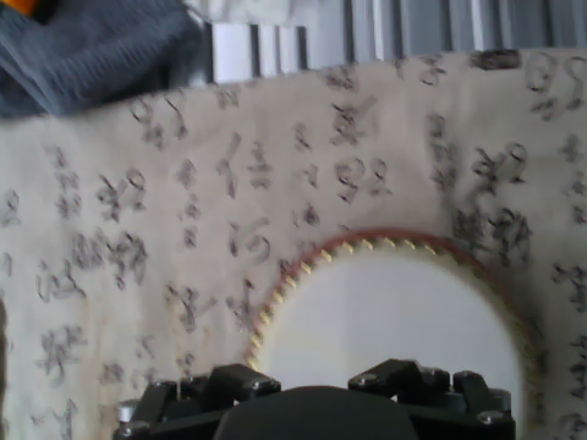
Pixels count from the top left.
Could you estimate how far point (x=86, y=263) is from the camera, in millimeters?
454 millimeters
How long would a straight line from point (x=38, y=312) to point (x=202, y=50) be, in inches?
9.8 inches
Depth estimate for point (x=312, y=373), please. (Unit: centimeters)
30.8 centimeters
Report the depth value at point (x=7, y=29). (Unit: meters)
0.473 meters
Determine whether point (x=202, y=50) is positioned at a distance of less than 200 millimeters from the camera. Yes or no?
no
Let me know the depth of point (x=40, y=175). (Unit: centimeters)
46.1 centimeters
